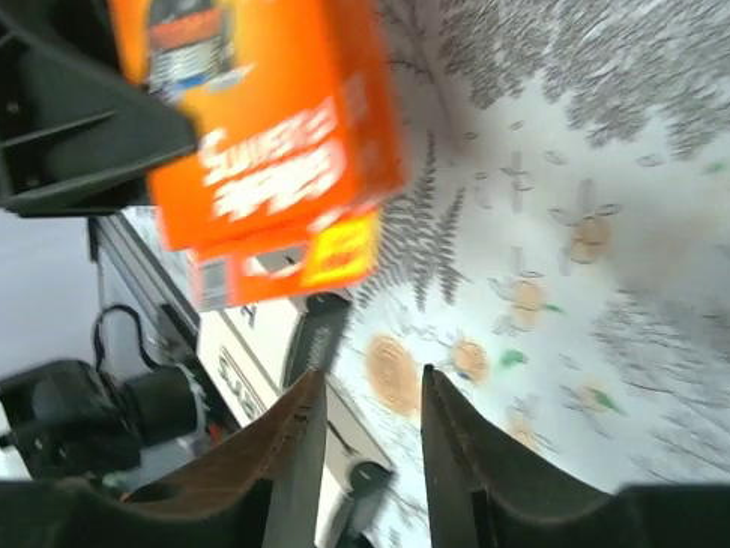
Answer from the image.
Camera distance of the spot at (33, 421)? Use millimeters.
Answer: 405 millimeters
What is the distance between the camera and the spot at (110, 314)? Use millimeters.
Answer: 745 millimeters
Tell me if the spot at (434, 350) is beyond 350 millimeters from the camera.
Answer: no
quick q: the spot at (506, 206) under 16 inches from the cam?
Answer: yes
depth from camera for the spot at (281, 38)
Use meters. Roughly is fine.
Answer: 0.18 meters
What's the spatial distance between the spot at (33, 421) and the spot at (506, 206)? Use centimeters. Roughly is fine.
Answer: 36 centimeters
